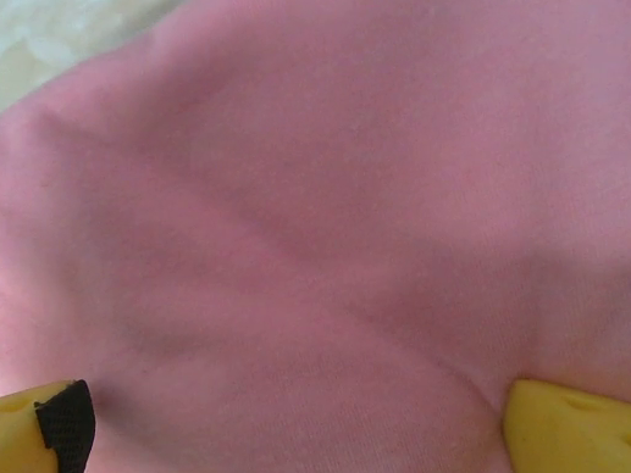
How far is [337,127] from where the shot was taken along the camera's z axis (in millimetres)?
111

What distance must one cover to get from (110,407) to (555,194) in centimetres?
10.6

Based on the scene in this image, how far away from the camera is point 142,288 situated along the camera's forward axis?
0.360 feet

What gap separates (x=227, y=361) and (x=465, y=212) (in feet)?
0.197

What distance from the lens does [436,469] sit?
3.74 inches

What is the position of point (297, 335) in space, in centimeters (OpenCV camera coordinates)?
(-0.4, 2.2, 10.5)

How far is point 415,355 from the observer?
101 millimetres

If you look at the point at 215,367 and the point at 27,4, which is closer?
the point at 215,367

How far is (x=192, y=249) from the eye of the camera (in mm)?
111

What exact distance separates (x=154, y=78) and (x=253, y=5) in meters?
0.030

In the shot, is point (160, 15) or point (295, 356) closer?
point (295, 356)

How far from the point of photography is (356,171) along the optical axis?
0.356 feet

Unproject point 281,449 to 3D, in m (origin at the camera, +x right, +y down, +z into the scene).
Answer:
(-0.007, 0.044, 0.099)

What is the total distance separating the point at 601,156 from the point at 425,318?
0.047 meters

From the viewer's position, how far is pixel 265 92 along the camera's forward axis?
0.376 feet

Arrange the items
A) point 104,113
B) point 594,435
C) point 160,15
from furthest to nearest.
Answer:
point 160,15 > point 104,113 > point 594,435

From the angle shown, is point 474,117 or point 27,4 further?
point 27,4

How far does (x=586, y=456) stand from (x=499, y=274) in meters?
0.036

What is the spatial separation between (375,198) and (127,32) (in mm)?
144

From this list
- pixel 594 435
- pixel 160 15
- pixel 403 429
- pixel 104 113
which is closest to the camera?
pixel 594 435

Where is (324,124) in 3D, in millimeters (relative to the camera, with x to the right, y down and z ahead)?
(2, -26, 111)

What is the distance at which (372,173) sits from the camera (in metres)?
0.108

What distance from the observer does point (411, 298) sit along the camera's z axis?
102 mm
